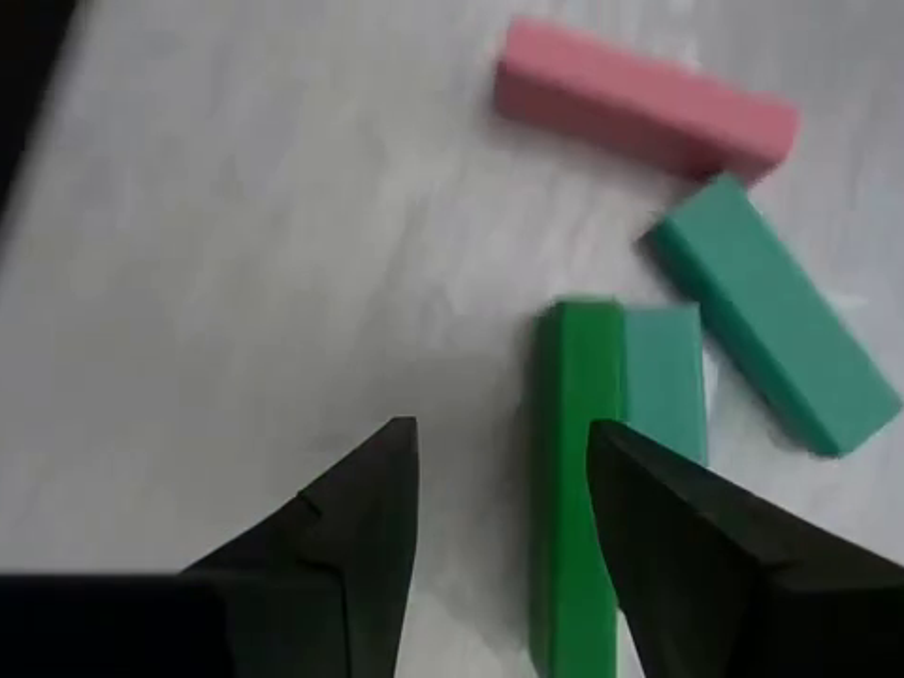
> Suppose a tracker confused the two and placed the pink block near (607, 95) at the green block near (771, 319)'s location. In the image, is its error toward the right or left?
Right.
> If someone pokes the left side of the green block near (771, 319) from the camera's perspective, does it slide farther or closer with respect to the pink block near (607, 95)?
Farther.
